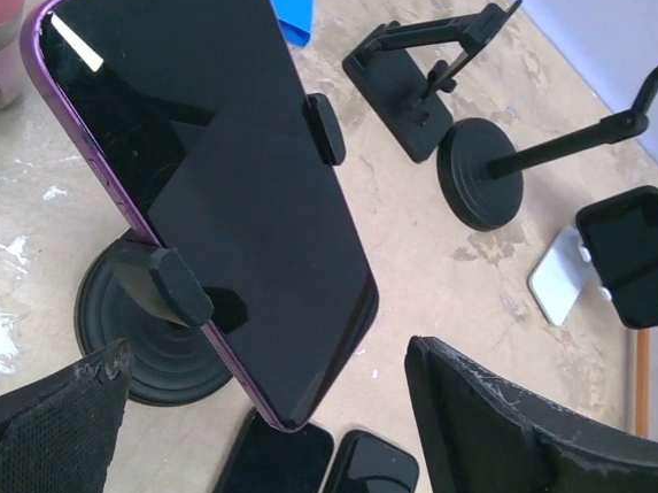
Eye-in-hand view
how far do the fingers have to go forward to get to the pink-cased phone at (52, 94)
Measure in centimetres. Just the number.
1.0
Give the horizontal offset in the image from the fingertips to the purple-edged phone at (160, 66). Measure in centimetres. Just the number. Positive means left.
2.5
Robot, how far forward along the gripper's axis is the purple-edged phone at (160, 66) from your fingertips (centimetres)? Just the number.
2.7
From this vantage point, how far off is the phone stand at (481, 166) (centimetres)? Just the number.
46.9
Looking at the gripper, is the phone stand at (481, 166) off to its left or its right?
right
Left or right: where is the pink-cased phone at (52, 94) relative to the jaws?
left
